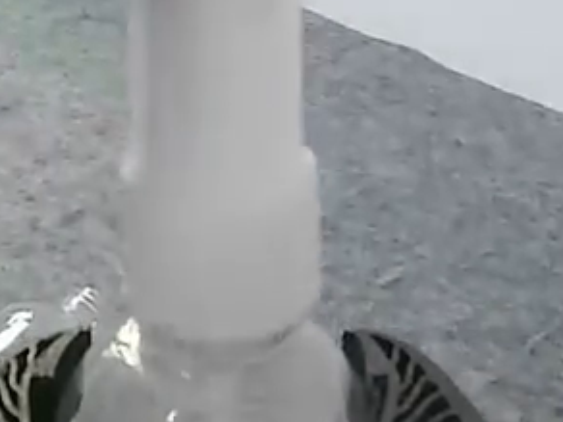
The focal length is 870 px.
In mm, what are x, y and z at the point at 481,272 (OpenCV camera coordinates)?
(96, 30, 426)

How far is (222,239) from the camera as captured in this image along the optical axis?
0.322 ft

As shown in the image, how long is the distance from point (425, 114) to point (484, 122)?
3.8 cm

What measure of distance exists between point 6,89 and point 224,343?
39.0 cm

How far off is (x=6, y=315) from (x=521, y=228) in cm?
26.5

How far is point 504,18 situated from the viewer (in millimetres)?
579

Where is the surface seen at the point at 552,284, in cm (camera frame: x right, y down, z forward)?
(13.1, 3.5, 42.8)

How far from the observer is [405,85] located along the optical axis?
56.5cm

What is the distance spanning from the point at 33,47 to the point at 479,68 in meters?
0.30

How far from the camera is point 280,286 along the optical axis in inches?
4.07

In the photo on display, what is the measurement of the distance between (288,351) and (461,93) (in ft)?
1.58

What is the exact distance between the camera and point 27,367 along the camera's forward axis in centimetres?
11.3

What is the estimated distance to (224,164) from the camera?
0.311 ft

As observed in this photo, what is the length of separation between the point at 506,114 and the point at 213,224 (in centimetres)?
48.5

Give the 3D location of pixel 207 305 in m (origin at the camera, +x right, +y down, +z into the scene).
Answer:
(-0.009, 0.011, 0.102)

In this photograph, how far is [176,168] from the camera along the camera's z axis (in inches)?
3.76

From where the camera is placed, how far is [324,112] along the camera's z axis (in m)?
0.52

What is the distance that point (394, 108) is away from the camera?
1.771 ft
